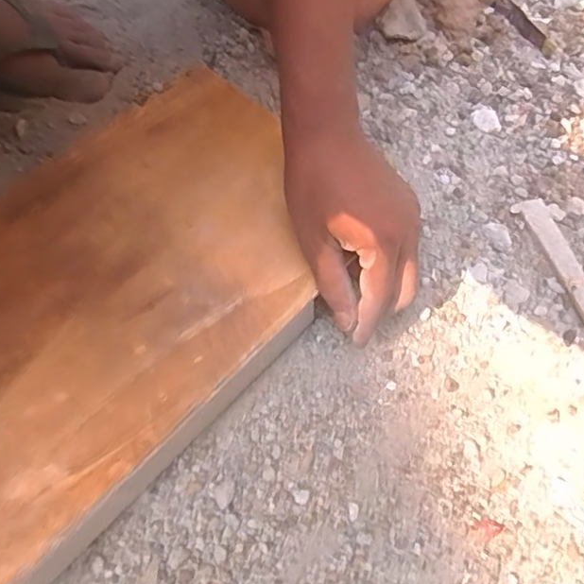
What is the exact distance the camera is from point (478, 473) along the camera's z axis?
37.7 cm

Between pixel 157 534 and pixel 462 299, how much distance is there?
0.257 metres

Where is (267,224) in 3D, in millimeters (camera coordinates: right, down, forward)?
(-16, -51, 386)

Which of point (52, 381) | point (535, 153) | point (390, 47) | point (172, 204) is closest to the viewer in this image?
point (52, 381)

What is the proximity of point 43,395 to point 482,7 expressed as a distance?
50.5 cm

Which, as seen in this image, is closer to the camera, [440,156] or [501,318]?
[501,318]

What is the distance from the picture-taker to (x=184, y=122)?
17.27 inches

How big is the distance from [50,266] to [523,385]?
1.140 feet

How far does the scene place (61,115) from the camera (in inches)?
17.98

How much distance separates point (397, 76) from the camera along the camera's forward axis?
48.7cm

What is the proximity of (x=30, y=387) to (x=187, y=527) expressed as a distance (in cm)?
12.8

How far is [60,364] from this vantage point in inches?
14.17

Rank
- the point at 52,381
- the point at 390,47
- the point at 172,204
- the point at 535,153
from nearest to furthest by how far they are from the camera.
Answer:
the point at 52,381
the point at 172,204
the point at 535,153
the point at 390,47

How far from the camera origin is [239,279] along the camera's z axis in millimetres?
372

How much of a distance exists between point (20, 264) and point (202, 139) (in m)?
0.157

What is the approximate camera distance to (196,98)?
17.60 inches

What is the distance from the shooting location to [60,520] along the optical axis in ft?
1.064

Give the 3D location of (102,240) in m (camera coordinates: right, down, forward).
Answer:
(-0.133, -0.041, 0.398)

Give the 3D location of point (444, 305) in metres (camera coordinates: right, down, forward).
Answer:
(0.117, 0.008, 0.404)

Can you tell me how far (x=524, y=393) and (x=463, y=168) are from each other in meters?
0.190

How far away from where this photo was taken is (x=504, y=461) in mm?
380

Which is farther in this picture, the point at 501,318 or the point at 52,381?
the point at 501,318

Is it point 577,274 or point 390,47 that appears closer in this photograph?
point 577,274
